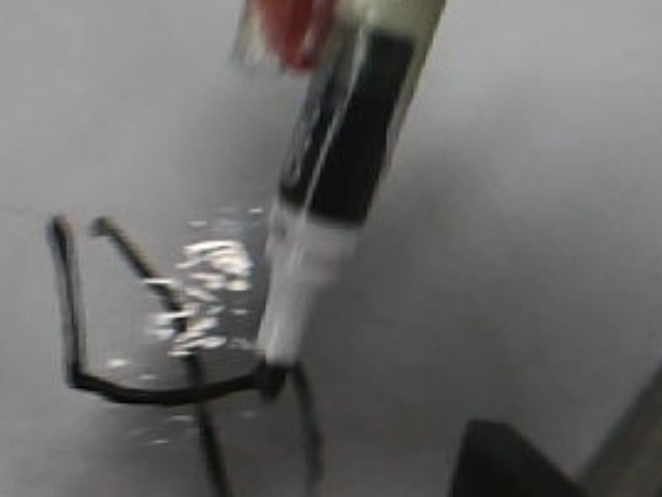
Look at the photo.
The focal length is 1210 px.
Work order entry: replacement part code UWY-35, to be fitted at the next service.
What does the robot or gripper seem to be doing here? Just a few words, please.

Apparently handling or reaching for objects

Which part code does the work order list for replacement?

The work order lists part code UWY-35.

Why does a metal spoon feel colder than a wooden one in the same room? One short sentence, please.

Metal conducts heat away from your hand faster than wood does.

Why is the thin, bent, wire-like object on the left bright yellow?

It isn't yellow; it's black.

What's the depth of the surface at 217,141 in this frame in inches? Leave out the unit.

10.9

How far is the surface at 40,109 to the surface at 227,180 in inches? Leave out the unit.

1.9

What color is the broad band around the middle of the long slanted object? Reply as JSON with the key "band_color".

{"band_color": "black"}

How far is the surface at 33,495 from the surface at 385,82 in inches? Leave out the unit.

4.3

